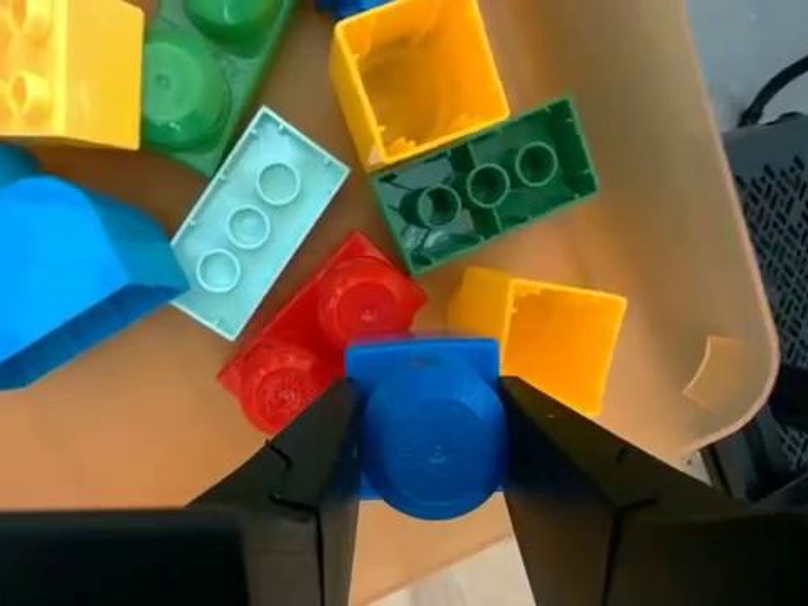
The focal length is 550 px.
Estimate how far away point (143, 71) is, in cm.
12.5
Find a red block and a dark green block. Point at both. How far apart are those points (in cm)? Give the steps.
Red block: pixel (361, 300), depth ≈ 14.6 cm
Dark green block: pixel (211, 36), depth ≈ 13.5 cm
Offset across the image ≈ 7.6 cm
Depth offset = 14.6 - 13.5 = 1.1 cm
Distance = √(offset across the image² + depth offset²) = √(7.6² + 1.1²) = 7.7 cm
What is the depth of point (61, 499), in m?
0.178
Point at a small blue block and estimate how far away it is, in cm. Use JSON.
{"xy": [46, 268], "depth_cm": 12.8}
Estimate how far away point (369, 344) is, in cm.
10.8
